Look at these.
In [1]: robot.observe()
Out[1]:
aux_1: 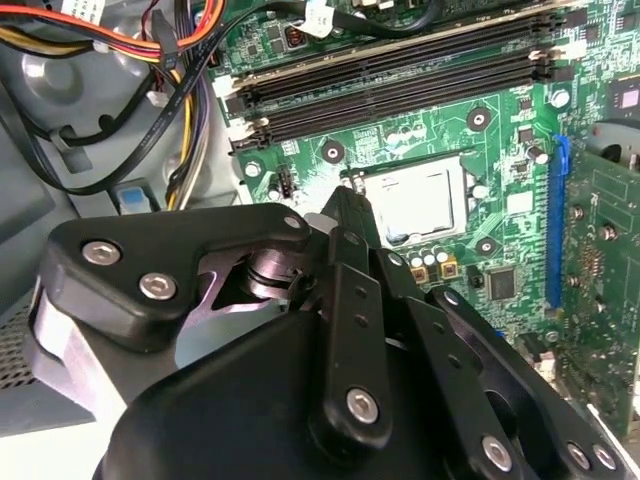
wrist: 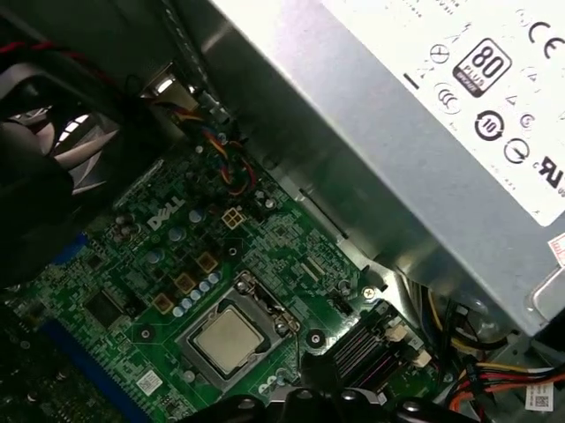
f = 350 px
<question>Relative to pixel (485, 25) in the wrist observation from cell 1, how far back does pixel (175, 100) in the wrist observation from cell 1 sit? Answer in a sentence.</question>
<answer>Subtracting the depth of pixel (485, 25) in the wrist observation from cell 1 from that of pixel (175, 100) in the wrist observation from cell 1 gives 115 mm.</answer>
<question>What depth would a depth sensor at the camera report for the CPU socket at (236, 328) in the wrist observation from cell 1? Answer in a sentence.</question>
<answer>As far as I can tell, the CPU socket at (236, 328) in the wrist observation from cell 1 is 213 mm from the camera.</answer>
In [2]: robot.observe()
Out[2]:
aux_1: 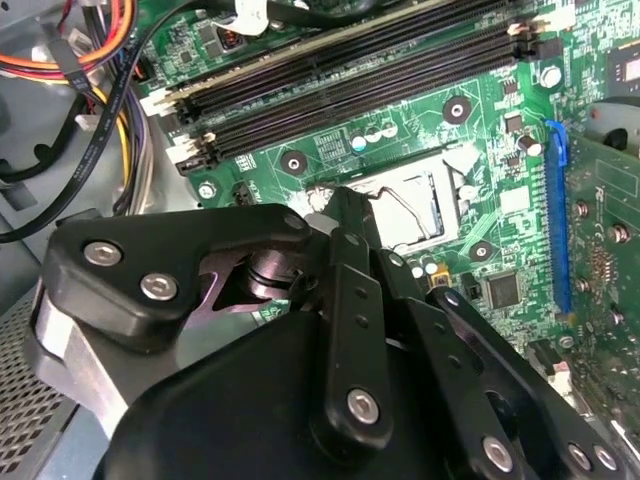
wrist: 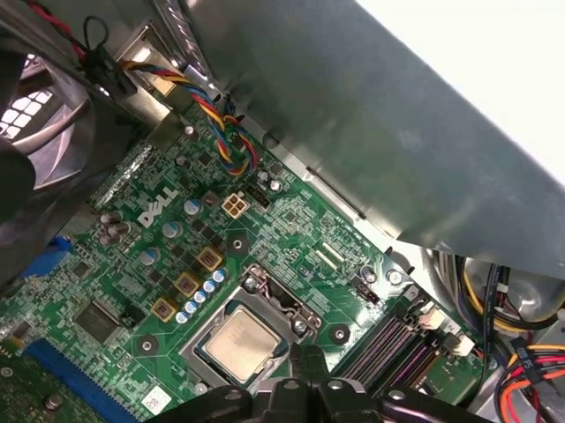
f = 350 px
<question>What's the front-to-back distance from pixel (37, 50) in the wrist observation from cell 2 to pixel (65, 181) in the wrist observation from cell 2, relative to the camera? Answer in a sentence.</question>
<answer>From the viewpoint, pixel (65, 181) in the wrist observation from cell 2 is farther than pixel (37, 50) in the wrist observation from cell 2 by approximately 57 mm.</answer>
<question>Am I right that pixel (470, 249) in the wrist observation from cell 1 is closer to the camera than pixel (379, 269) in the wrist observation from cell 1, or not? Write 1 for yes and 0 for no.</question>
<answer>1</answer>
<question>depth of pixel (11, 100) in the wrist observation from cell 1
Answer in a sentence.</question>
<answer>Pixel (11, 100) in the wrist observation from cell 1 sits 78 mm from the camera.</answer>
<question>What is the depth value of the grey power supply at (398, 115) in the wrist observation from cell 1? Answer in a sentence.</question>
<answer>The range from the camera to the grey power supply at (398, 115) in the wrist observation from cell 1 is 78 mm.</answer>
